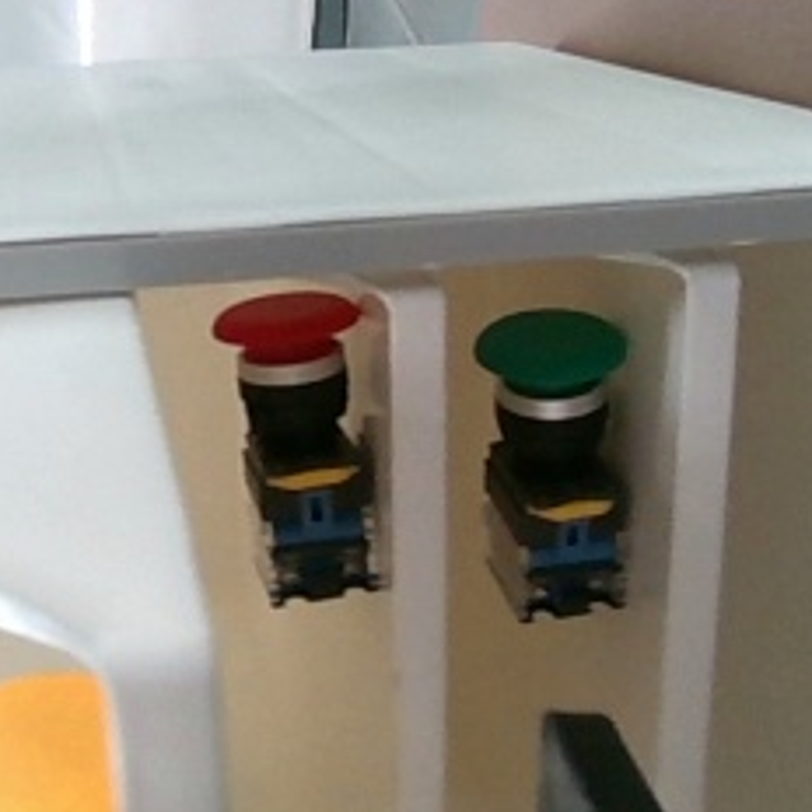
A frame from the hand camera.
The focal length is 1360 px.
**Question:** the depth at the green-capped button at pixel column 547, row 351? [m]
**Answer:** 0.349 m.

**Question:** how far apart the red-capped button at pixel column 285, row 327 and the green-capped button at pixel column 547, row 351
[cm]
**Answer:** 6.8 cm.

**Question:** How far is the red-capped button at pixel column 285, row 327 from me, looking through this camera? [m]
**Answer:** 0.344 m.

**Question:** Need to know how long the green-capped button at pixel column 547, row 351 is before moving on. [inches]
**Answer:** 1.4 in.

